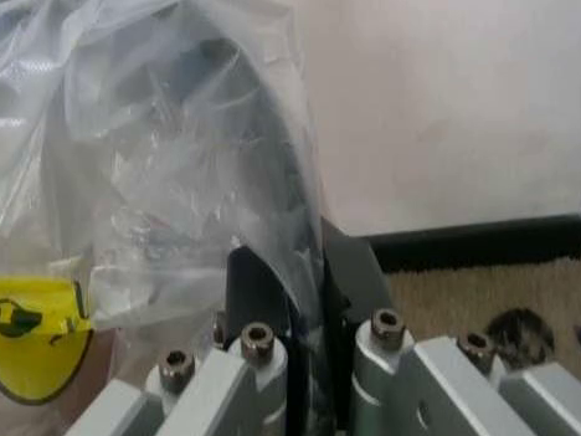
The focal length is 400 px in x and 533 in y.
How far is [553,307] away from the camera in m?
0.481

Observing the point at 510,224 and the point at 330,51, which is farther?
the point at 510,224

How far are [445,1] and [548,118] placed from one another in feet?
0.482

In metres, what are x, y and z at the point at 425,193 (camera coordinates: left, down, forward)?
(-0.147, -0.020, 0.466)

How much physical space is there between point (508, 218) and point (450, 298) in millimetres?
93

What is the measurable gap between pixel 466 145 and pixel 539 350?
18.3 cm

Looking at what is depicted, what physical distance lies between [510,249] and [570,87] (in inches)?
5.93

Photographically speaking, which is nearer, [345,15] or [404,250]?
[345,15]

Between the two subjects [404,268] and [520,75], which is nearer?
[520,75]

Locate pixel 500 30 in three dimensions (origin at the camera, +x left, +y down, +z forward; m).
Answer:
(-0.184, -0.124, 0.377)

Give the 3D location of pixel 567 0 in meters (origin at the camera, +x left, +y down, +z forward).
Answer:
(-0.231, -0.137, 0.366)

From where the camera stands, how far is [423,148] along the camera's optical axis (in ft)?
1.437

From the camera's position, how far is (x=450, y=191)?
1.523ft

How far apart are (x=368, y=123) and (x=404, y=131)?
0.038 metres

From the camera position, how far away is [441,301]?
0.494 meters

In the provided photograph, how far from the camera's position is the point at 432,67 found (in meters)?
0.394

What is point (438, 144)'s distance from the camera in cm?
43.6

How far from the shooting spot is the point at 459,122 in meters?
0.423

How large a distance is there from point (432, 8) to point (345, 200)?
0.172 meters

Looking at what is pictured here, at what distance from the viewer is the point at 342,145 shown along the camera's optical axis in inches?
17.18

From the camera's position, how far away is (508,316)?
18.81 inches
